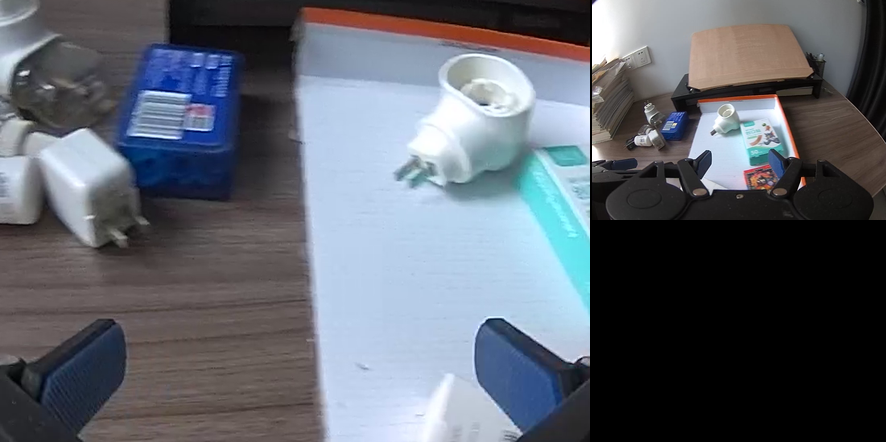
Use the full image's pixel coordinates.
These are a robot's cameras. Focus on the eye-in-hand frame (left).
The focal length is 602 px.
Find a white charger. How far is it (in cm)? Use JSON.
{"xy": [92, 184], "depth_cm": 24.8}
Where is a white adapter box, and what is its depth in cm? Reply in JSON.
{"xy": [454, 438], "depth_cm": 20.1}
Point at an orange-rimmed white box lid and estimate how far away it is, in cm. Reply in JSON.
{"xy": [411, 284], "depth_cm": 28.2}
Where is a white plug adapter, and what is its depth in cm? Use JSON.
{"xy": [478, 128], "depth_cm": 29.9}
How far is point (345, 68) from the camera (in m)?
0.380
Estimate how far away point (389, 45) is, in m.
0.371
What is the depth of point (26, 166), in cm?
26.0
